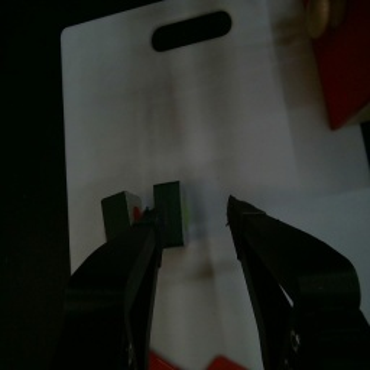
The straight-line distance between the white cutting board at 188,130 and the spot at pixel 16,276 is 19.1 cm.
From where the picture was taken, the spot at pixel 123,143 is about 21.5 cm away.
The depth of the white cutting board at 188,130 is 21.1 cm.
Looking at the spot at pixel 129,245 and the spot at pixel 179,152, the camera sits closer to the spot at pixel 129,245.
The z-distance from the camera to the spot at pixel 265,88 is 20.8 cm.
